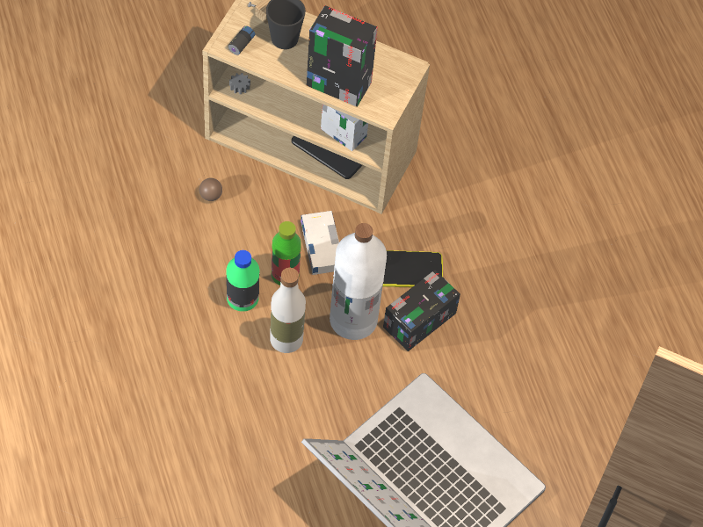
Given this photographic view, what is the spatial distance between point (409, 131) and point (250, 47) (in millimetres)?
333

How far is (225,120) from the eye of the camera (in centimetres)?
348.4

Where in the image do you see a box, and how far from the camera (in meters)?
(320, 241), 3.340 meters

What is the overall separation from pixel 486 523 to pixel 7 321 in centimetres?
93.1

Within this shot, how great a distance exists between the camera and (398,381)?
323.2cm

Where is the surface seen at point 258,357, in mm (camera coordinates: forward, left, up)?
(3241, 167, -170)

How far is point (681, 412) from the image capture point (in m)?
2.377

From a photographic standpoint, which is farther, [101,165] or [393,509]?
[101,165]

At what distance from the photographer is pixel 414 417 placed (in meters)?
3.185

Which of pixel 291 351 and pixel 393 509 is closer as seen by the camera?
pixel 393 509

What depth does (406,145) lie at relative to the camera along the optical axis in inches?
132.05

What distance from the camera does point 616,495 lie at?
2616 millimetres

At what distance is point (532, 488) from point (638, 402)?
2.472 ft

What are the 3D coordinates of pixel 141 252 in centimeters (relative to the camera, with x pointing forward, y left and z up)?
(333.7, 39.0, 2.0)

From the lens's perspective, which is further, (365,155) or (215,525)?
(365,155)

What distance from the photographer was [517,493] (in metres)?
3.123

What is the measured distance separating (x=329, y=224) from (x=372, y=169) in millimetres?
159

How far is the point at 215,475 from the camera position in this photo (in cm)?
312.1
